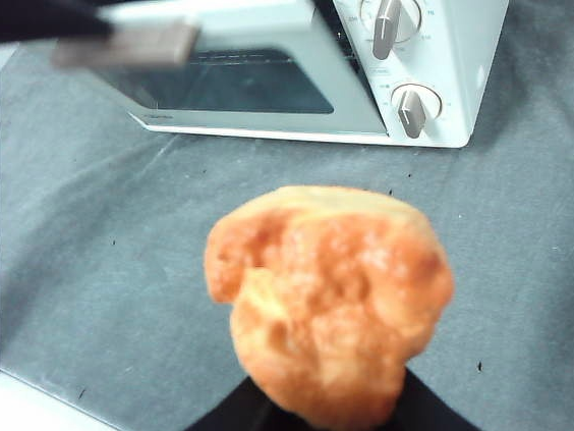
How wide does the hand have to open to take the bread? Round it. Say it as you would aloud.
Four centimetres

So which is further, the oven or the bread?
The oven

